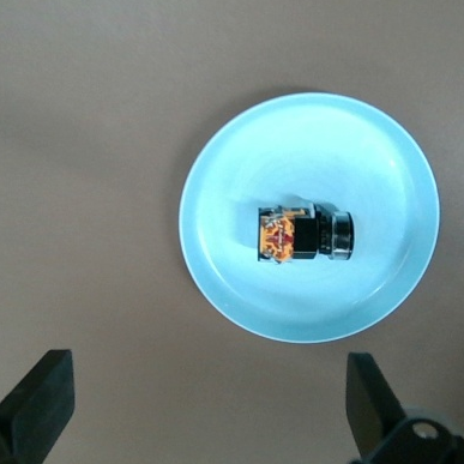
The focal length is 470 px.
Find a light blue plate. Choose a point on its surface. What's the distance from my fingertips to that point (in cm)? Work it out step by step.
Where the fingertips would meet: at (209, 377), depth: about 16.4 cm
Light blue plate: at (315, 148), depth: about 33.4 cm
Forward = object depth - fingertip depth = 33.4 - 16.4 = 17.0 cm
Right of the fingertips: about 6.6 cm
Down from the fingertips: about -10.1 cm
Distance = sqrt(forward^2 + right^2 + down^2) = sqrt(17.0^2 + 6.6^2 + (-10.1)^2) = 20.8 cm
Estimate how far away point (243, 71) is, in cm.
32.6
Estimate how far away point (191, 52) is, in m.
0.323
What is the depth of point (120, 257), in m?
0.357
